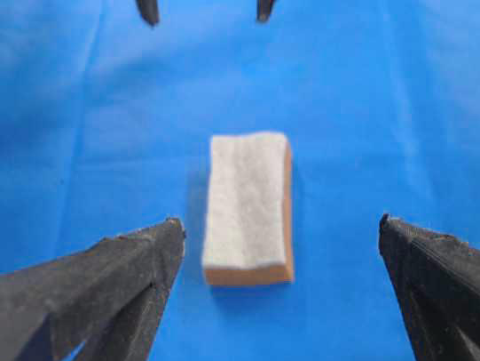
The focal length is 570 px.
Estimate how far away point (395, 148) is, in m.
0.427
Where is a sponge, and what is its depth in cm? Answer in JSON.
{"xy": [247, 251], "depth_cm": 36.0}
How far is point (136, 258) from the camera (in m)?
0.128
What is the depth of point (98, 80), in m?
0.504
